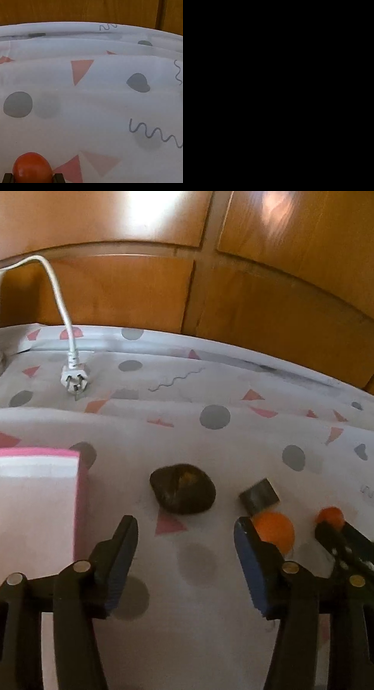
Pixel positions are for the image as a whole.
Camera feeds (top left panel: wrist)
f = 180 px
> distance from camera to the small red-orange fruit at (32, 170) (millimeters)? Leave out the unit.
98
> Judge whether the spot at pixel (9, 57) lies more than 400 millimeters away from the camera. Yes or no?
No
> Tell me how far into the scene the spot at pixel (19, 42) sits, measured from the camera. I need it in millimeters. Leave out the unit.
267
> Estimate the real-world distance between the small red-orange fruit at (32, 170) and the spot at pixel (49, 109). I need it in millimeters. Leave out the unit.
79
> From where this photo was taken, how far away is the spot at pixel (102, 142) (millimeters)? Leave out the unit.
150
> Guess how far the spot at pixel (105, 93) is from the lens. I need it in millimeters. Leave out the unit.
196
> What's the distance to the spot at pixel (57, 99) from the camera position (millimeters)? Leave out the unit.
181
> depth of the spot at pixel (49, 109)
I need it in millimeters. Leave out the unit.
170
